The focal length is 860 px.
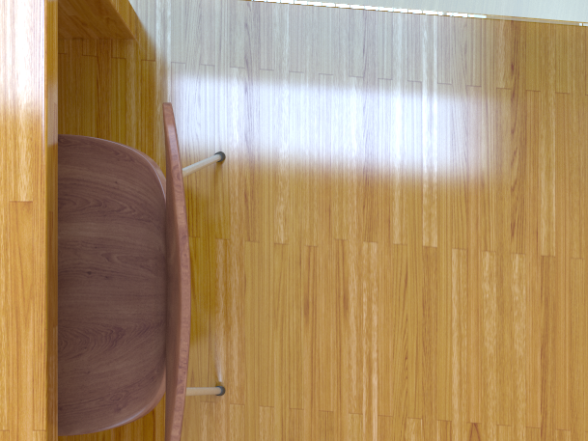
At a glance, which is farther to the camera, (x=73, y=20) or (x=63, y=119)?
(x=63, y=119)

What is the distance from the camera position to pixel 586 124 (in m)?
1.53

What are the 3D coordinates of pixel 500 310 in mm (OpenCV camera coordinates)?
(363, 158, 1512)

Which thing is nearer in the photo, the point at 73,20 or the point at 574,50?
the point at 73,20

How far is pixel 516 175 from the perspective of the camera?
1.52m

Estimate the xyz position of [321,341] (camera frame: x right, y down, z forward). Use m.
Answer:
(0.05, 0.21, 1.50)

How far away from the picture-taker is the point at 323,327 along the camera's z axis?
1.50 metres

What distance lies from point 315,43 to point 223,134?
23 centimetres

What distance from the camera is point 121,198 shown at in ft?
3.68

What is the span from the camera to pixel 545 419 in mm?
1510

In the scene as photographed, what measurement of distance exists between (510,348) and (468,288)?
0.13 m

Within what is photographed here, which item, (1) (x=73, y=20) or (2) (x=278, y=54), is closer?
(1) (x=73, y=20)

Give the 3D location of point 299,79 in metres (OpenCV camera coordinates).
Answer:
(0.01, -0.25, 1.51)

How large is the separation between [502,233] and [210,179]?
52 cm

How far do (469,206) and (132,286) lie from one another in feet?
2.17

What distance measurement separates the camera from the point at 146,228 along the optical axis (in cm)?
112

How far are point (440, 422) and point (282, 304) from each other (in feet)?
1.14

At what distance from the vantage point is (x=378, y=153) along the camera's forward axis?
4.96 ft

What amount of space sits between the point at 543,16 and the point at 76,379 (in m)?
0.98

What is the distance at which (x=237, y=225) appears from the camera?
1503 mm

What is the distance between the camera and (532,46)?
1.52 m
